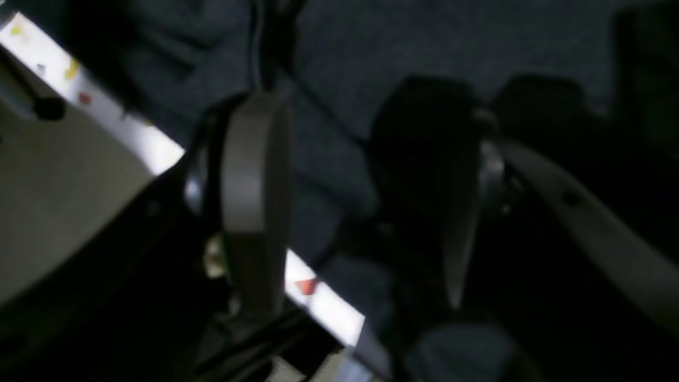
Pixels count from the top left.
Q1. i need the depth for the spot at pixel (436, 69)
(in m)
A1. 0.186

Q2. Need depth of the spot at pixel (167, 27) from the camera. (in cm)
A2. 22.4

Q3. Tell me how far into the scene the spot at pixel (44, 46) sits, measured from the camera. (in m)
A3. 0.272

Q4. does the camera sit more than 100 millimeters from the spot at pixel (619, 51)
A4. Yes

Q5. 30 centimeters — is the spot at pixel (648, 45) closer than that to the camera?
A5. Yes

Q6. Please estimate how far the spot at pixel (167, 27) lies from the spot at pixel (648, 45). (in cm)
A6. 18.8

